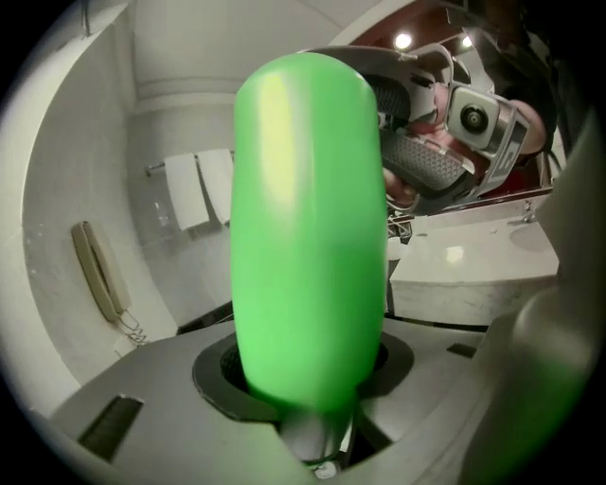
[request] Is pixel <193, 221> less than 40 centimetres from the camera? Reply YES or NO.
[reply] NO.
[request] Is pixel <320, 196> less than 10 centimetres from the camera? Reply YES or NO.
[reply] YES.
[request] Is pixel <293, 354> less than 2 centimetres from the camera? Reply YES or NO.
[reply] NO.
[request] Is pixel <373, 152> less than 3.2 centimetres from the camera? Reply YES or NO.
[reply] NO.
